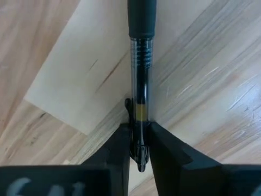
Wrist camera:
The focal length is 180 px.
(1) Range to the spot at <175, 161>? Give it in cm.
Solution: roughly 6.3 centimeters
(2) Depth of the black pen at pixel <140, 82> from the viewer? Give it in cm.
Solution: roughly 8.1 centimeters
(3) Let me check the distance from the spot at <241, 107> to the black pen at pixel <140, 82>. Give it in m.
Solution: roughly 0.056 meters
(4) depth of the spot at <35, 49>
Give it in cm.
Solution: roughly 7.7 centimeters
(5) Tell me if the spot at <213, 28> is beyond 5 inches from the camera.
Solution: no
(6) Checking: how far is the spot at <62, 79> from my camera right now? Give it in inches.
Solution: roughly 3.3 inches
